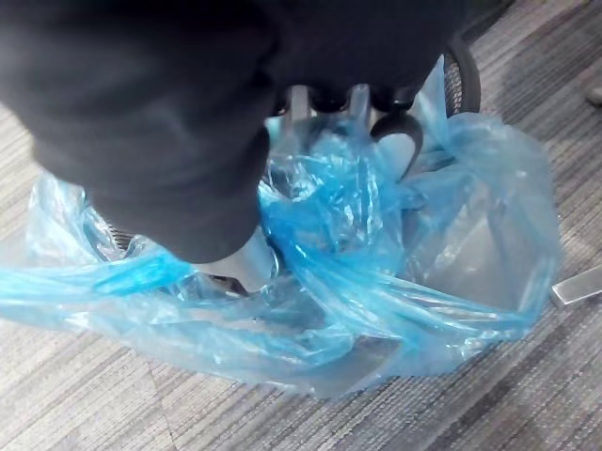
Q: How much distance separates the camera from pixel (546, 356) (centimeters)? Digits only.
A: 28
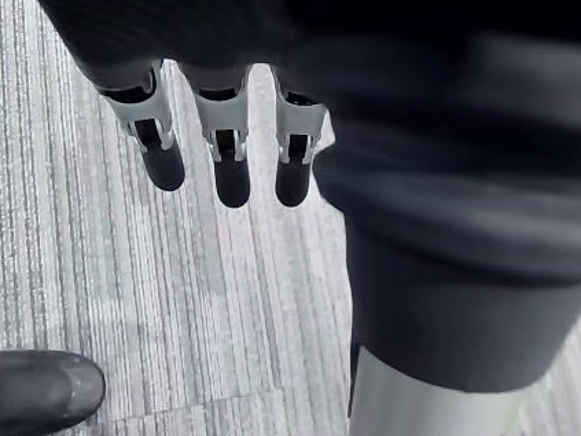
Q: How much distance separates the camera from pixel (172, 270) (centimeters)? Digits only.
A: 42
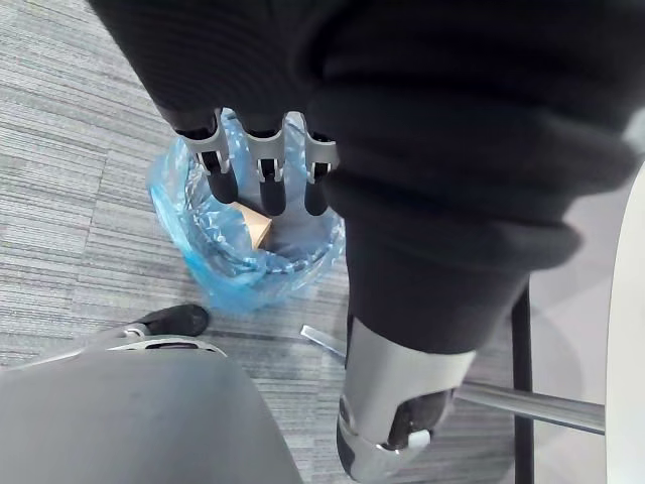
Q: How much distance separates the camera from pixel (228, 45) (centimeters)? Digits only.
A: 6
